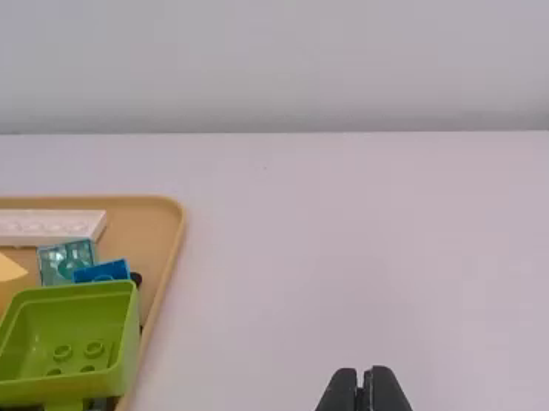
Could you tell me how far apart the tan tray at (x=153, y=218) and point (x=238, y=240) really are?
About 75mm.
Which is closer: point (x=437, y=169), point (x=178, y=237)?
It looks like point (x=178, y=237) is nearer.
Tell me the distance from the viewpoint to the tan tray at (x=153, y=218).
Estimated at 458mm.
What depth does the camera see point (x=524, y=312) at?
Roughly 345mm from the viewpoint.
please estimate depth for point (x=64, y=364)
320mm from the camera.
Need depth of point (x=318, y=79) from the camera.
Roughly 562mm from the viewpoint.
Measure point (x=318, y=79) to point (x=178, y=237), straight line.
approx 231mm
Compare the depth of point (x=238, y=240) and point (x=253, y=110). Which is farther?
It's point (x=253, y=110).
